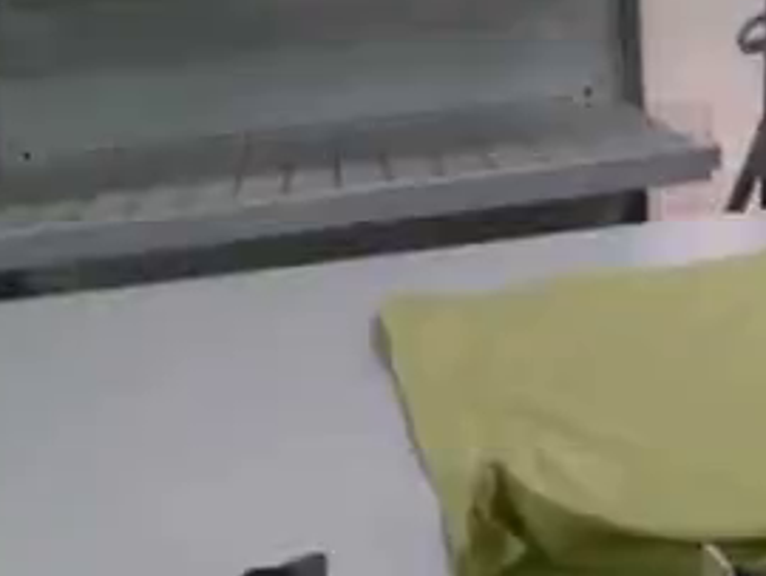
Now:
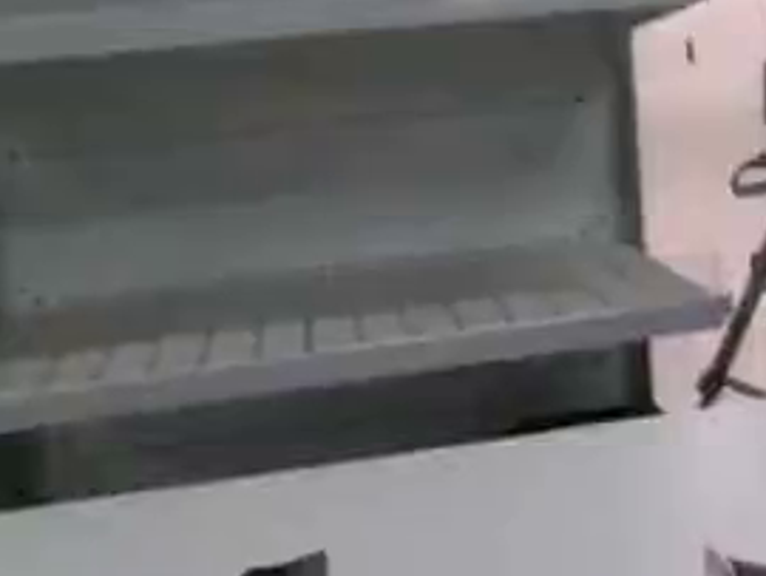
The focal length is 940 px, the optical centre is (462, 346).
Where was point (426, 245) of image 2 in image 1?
[420, 103]
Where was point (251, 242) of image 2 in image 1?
[240, 98]
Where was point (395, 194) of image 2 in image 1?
[387, 48]
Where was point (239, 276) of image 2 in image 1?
[229, 133]
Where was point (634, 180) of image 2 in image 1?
[636, 35]
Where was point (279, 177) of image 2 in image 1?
[267, 29]
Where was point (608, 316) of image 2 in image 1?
[592, 167]
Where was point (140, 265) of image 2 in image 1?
[129, 120]
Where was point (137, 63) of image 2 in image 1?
out of view
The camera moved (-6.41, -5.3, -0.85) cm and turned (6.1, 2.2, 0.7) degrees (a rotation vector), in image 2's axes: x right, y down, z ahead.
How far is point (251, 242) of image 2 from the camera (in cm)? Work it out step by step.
In image 1: (240, 98)
Lens distortion: small
With the camera's turn undone = (240, 98) rotated by (-6.1, -2.2, -0.7) degrees = (204, 204)
Parallax in x = 204 − 251 = -47 px
Pixels from centre = 204 − 462 = -258 px
Depth = (focal length × move right − pixels from centre × move ahead) / parallax = (940 × (-6.41) − (-258) × (-0.85)) / (-47) = (-6025.4 − 219.3) / (-47) = -6244.7 / (-47) = 132.9 cm
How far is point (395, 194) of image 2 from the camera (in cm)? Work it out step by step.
In image 1: (387, 48)
Lens distortion: small
With the camera's turn undone = (387, 48) rotated by (-6.1, -2.2, -0.7) degrees = (350, 155)
Parallax in x = 350 − 395 = -45 px
Pixels from centre = 350 − 462 = -112 px
Depth = (focal length × move right − pixels from centre × move ahead) / parallax = (940 × (-6.41) − (-112) × (-0.85)) / (-45) = (-6025.4 − 95.2) / (-45) = -6120.6 / (-45) = 136.0 cm
